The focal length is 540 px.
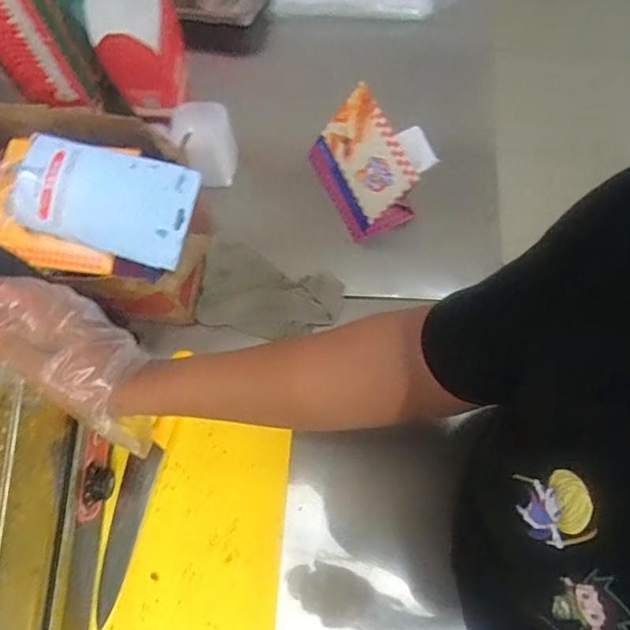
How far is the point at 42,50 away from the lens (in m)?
0.728

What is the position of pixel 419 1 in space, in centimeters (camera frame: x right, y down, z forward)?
(18.6, -55.8, 95.1)

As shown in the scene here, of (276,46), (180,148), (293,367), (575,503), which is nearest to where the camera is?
(575,503)

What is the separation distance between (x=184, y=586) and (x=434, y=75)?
102.8cm

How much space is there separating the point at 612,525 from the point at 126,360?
42.7cm

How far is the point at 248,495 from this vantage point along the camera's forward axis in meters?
0.755

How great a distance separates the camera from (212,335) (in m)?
0.823

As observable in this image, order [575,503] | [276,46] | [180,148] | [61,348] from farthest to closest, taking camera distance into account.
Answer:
[276,46] → [180,148] → [61,348] → [575,503]

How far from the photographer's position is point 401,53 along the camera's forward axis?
1.050 meters

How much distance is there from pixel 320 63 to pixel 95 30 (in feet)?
1.532

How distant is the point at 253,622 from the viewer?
2.356ft

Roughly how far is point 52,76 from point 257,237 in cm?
37.7

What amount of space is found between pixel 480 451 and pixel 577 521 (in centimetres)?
22.0

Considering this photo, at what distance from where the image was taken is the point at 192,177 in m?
0.591

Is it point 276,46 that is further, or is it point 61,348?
point 276,46

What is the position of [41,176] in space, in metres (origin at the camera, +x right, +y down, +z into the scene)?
(-0.308, -0.156, 0.606)

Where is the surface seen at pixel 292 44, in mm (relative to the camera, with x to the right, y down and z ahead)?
(-44, -528, 1047)

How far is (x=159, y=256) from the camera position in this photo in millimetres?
594

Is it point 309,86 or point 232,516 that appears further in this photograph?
point 309,86

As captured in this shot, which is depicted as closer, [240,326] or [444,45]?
[240,326]

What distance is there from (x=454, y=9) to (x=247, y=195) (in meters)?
0.518

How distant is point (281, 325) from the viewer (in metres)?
0.801

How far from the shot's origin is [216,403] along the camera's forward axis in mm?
469
